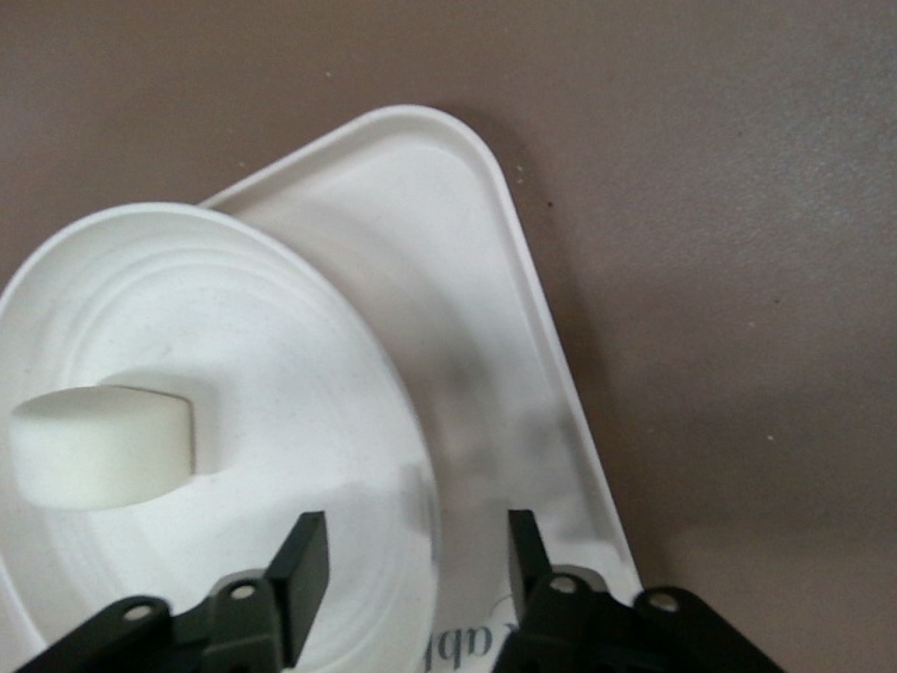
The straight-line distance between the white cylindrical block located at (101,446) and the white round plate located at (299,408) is 6.1 cm.
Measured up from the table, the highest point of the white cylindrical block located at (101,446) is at 5.0 cm.
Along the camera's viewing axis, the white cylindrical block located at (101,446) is 17.0 cm out.
